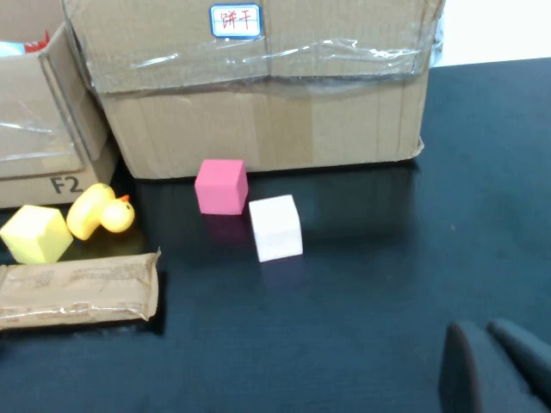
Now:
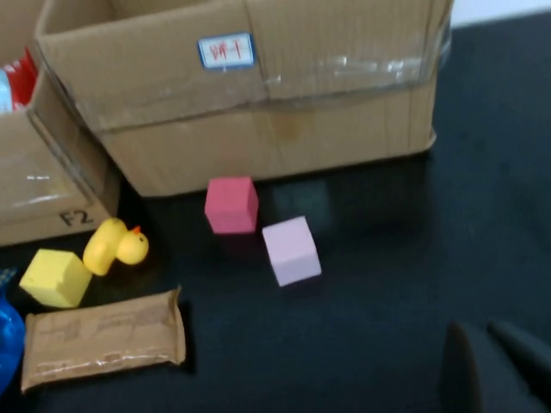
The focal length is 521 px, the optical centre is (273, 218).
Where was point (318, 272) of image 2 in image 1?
[300, 252]
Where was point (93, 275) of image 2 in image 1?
[74, 239]
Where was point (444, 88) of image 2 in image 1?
[436, 112]
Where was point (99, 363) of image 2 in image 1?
[65, 311]
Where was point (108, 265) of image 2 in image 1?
[91, 230]
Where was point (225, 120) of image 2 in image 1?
[225, 99]
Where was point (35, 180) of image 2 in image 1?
[34, 132]
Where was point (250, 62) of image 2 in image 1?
[257, 34]
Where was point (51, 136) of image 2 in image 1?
[57, 85]
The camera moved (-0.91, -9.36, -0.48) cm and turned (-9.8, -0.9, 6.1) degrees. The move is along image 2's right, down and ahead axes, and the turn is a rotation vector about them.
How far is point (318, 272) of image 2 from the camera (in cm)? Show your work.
In image 1: (300, 252)
Lens distortion: small
With the camera's turn undone = (300, 252) rotated by (9.8, 0.9, -6.1) degrees = (307, 159)
Shift in y = 159 - 272 = -113 px
Pixels from centre = 159 - 218 = -59 px
Depth = (focal length * move down - pixels from centre * move ahead) / shift = (521 * (-9.36) - (-59) * (-0.48)) / (-113) = (-4876.56 - 28.32) / (-113) = -4904.88 / (-113) = 43.4 cm
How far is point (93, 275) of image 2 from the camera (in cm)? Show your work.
In image 1: (74, 239)
Lens distortion: small
With the camera's turn undone = (74, 239) rotated by (9.8, 0.9, -6.1) degrees = (81, 170)
Shift in y = 170 - 275 = -105 px
Pixels from centre = 170 - 218 = -48 px
Depth = (focal length * move down - pixels from centre * move ahead) / shift = (521 * (-9.36) - (-48) * (-0.48)) / (-105) = (-4876.56 - 23.04) / (-105) = -4899.6 / (-105) = 46.7 cm
